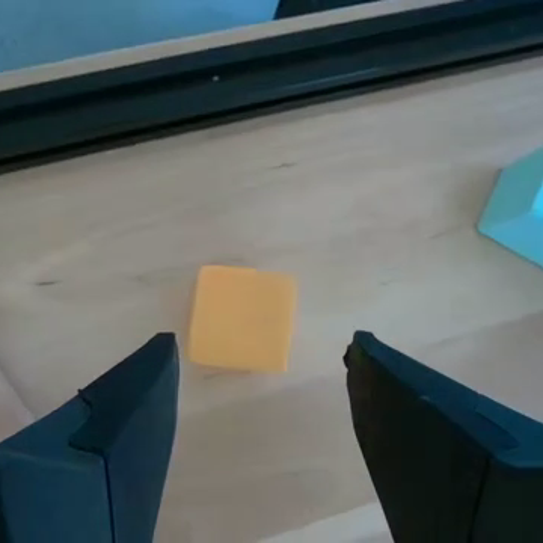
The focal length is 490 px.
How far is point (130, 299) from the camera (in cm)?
17.6
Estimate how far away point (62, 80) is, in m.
0.168
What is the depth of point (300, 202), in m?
0.187
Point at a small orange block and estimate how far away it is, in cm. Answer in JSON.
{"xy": [240, 315], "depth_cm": 14.8}
